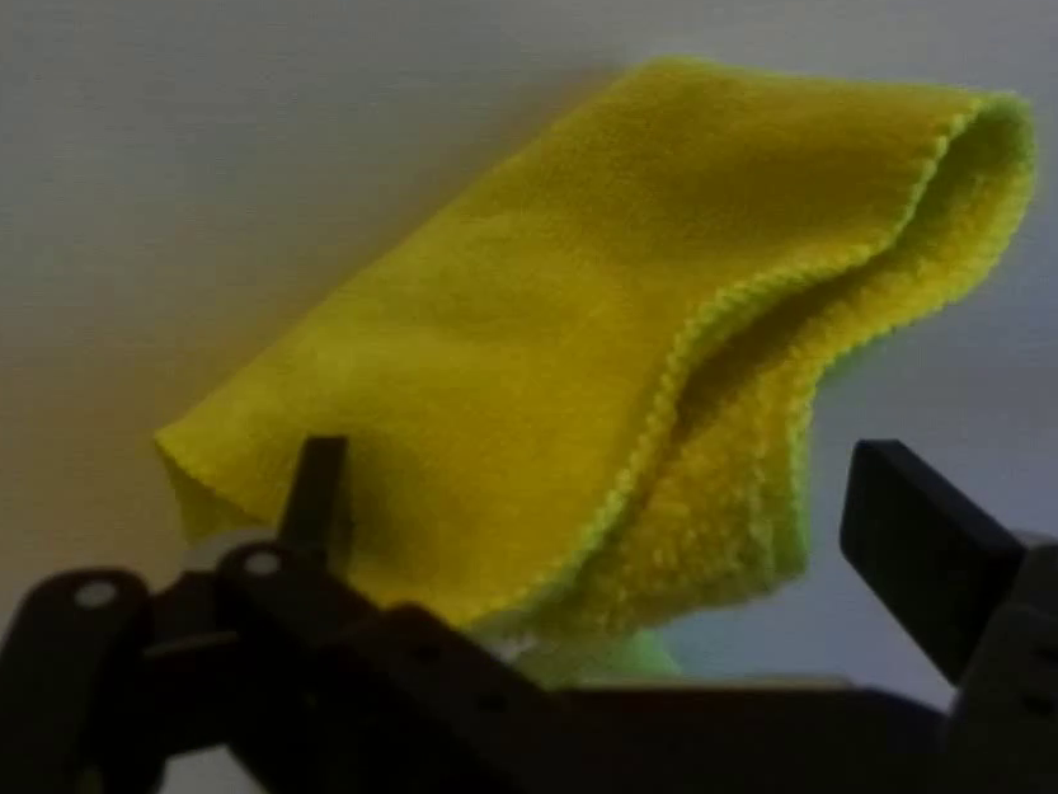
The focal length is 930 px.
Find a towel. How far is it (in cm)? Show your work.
Location: (563, 363)
Opposite edges: (492, 171), (799, 569)
Apparent size = sqrt((799 - 492)**2 + (569 - 171)**2) = 503 px
True size ~ 9.0 cm
Depth = focal length * true size / apparent size = 930 * 9.0 / 503 = 16.6 cm
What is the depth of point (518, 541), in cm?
15.2
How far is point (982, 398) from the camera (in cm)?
19.4
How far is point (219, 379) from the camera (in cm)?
22.2
